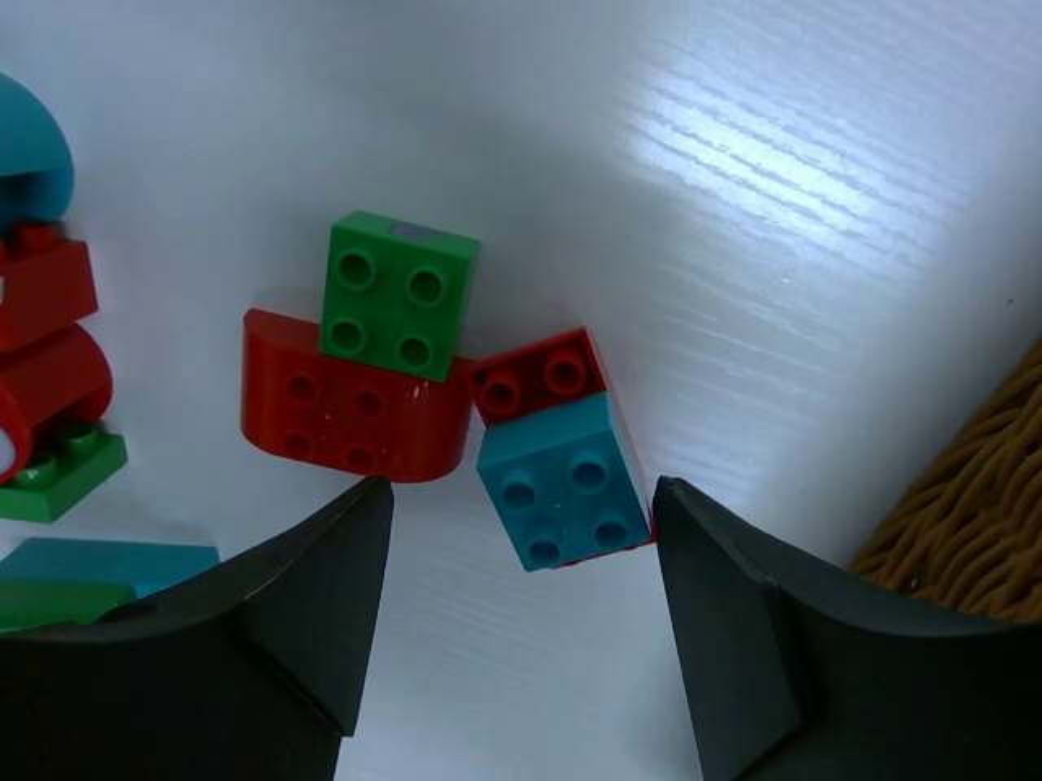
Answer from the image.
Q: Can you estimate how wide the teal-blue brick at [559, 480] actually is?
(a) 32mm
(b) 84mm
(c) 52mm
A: a
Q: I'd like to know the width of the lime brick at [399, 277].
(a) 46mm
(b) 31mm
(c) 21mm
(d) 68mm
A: b
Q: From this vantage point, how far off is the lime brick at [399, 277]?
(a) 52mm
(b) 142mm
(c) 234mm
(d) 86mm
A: b
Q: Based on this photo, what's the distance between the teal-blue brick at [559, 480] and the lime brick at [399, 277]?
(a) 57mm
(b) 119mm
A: a
